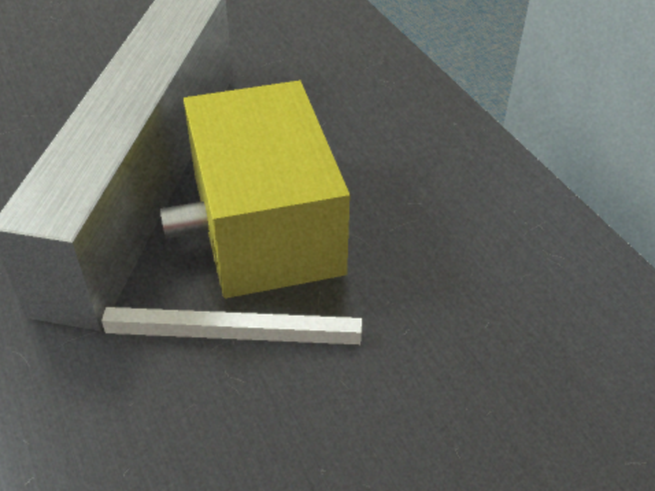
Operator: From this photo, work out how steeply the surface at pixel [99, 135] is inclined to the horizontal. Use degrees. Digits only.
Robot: 0
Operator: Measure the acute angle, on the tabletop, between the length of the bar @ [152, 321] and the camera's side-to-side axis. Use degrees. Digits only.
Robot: 3
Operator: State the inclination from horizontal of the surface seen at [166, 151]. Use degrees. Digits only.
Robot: 90
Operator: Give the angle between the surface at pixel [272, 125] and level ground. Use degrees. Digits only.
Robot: 0
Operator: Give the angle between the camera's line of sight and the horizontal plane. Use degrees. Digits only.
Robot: 45
